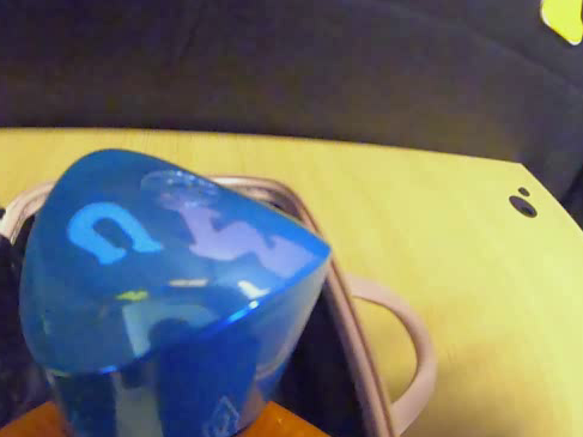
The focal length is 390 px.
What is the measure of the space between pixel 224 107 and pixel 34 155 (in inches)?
9.67

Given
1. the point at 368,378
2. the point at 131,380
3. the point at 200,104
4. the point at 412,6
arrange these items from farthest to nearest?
the point at 200,104 > the point at 412,6 > the point at 368,378 > the point at 131,380

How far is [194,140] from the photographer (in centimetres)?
48.2

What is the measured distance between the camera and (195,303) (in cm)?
6.7

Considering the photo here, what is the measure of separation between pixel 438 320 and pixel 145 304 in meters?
0.341

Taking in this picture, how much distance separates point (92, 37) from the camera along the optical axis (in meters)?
0.315

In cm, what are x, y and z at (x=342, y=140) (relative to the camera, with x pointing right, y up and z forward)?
(7.8, 12.3, 54.7)

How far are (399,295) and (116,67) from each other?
1.284 feet

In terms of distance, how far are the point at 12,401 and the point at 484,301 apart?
0.429 m

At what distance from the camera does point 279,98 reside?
452mm

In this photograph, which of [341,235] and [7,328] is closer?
[7,328]

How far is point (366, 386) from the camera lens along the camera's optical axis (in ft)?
0.595

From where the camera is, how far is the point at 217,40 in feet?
1.179

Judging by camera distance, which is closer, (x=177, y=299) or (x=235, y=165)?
(x=177, y=299)

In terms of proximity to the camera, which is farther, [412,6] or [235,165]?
[235,165]

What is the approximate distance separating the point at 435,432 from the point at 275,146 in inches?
16.70

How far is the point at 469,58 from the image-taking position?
43.9 cm

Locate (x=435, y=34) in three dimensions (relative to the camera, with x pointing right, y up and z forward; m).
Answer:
(0.196, 0.242, 0.401)

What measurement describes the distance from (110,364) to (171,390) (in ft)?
0.049

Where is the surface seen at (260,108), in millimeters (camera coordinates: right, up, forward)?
(-33, 153, 462)

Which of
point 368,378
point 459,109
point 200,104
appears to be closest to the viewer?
point 368,378

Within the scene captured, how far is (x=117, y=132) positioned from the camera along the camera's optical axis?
0.454 m

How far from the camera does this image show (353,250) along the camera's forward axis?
0.395 metres
